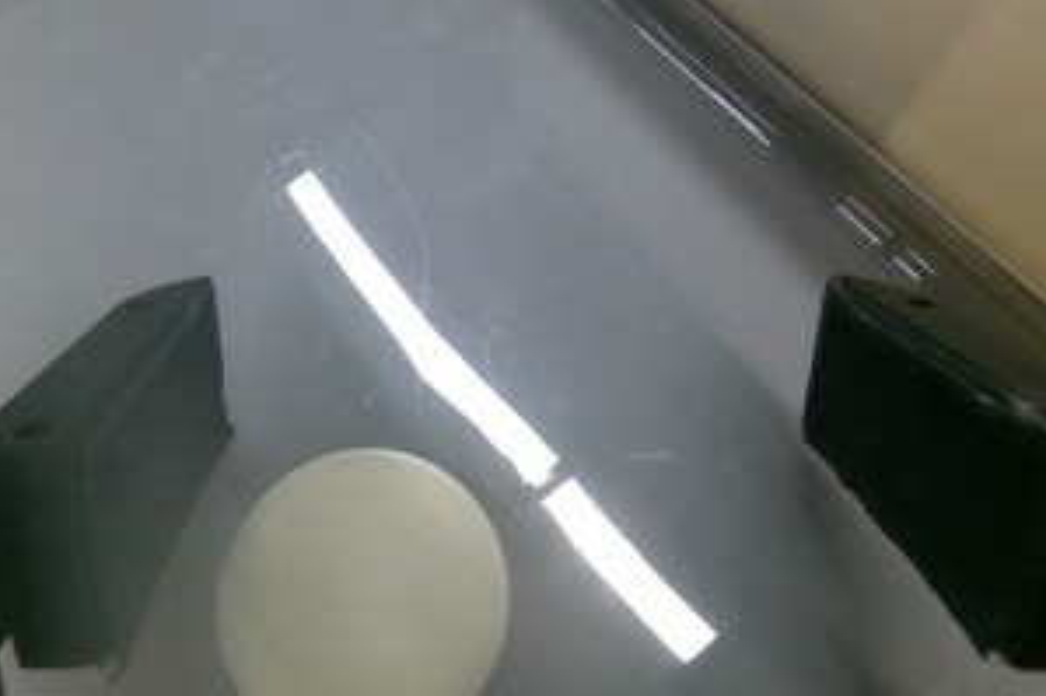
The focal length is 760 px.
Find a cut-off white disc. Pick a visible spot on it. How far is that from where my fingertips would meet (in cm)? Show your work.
Where the fingertips would meet: pixel (506, 333), depth ≈ 11.2 cm
Cut-off white disc: pixel (362, 599), depth ≈ 9.3 cm
Forward = object depth − fingertip depth = 9.3 − 11.2 = -1.9 cm
Right of the fingertips ≈ -1.9 cm
Down from the fingertips ≈ 3.1 cm
Straight-line distance = √(forward² + right² + down²) = √((-1.9)² + (-1.9)² + 3.1²) = 4.1 cm
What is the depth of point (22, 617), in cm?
5.6
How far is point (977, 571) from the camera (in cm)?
6.5
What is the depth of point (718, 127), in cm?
13.3
